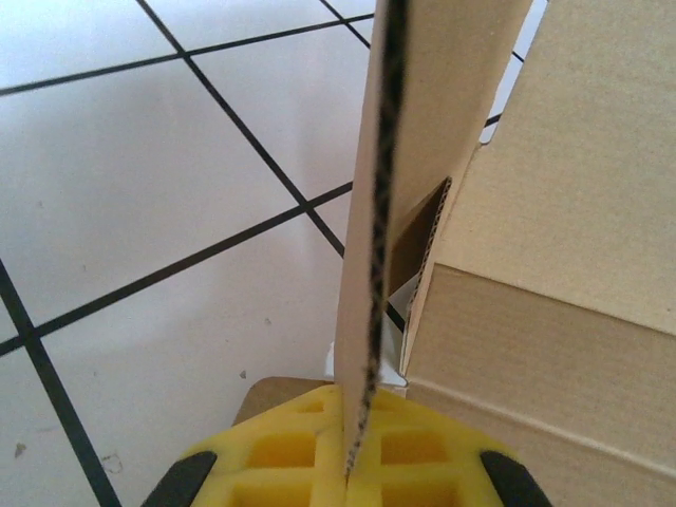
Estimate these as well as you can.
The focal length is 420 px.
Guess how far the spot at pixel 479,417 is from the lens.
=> About 13.6 cm from the camera.
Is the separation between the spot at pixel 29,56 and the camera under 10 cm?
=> No.
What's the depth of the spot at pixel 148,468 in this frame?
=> Depth: 11.0 cm.
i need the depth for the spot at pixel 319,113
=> The depth is 19.7 cm.
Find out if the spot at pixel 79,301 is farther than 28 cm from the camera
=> No.
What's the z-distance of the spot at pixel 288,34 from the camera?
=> Close to 22.4 cm.
